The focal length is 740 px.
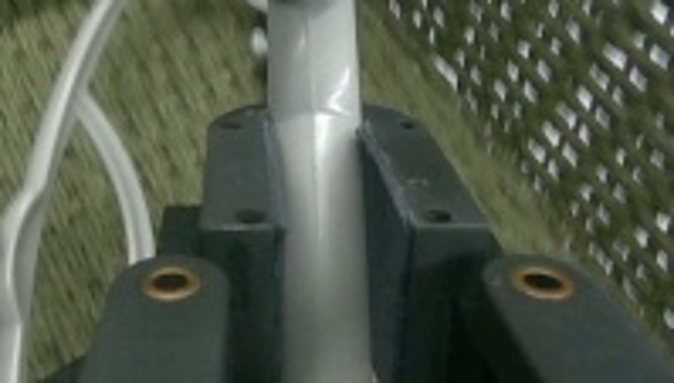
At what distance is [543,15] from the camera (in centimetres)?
25.7

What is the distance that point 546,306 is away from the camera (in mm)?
71

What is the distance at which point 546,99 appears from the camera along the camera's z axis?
0.895 ft

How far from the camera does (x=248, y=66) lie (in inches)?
12.15

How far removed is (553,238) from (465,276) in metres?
0.227

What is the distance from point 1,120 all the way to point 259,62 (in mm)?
108

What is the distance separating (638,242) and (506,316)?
8.55 inches

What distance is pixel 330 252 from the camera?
0.096 meters

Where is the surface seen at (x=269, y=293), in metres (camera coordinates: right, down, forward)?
(-0.007, 0.011, 0.079)

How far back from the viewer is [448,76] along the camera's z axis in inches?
12.38

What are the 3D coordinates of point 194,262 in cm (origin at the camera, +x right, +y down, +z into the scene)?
(-1.4, 0.7, 7.4)

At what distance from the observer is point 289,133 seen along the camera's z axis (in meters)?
0.107

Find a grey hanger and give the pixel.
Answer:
(316, 133)

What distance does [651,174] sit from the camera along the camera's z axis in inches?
9.86

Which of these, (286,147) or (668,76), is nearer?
(286,147)

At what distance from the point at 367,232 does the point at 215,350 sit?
0.126ft

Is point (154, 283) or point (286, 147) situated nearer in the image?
point (154, 283)

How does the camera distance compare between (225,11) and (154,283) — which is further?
(225,11)
